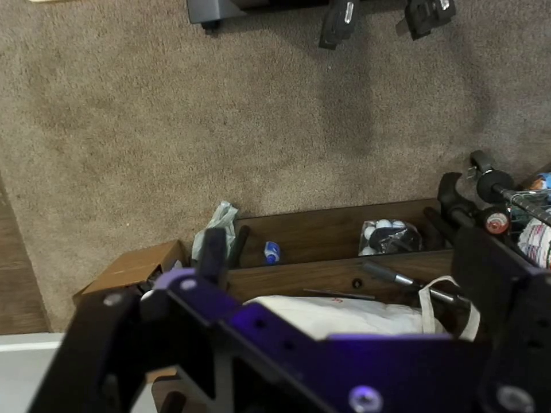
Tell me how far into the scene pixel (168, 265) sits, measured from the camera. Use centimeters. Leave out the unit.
124.5

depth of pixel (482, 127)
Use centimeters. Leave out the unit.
121.5

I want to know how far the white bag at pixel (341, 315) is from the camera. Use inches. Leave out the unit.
32.1

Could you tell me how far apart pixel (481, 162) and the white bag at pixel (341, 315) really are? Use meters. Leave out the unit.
0.659

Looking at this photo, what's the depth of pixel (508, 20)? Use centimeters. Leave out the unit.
113.0

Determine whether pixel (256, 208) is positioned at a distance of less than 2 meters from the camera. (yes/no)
Yes.

